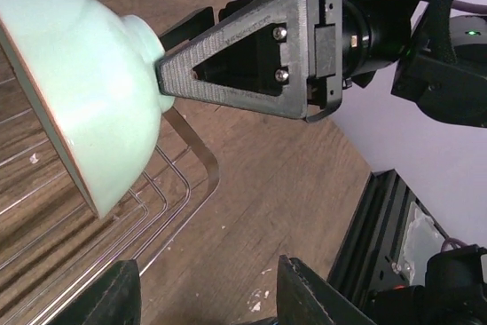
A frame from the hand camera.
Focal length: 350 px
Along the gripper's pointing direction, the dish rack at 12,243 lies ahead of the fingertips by 13.2 cm.
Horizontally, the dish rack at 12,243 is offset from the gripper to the left.
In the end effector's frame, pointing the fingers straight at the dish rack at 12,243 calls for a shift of 14.5 cm left and 9.7 cm down.
